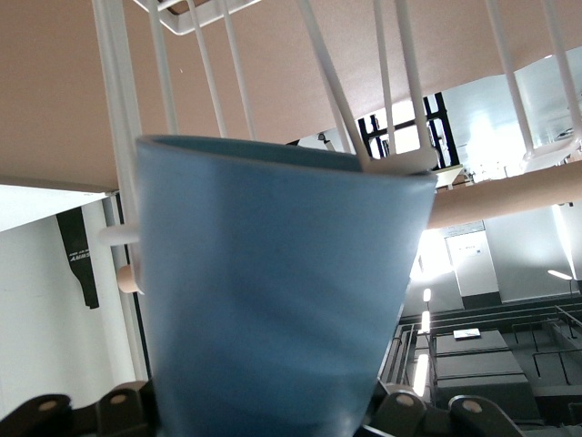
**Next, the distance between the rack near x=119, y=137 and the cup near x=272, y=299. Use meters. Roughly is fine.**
0.12 m

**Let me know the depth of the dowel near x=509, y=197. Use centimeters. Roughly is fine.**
12 cm

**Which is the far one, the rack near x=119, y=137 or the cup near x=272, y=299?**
the rack

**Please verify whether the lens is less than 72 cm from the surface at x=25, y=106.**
yes

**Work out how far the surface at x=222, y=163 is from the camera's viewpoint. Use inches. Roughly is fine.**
3 in

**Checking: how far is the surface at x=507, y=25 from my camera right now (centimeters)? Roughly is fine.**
34 cm

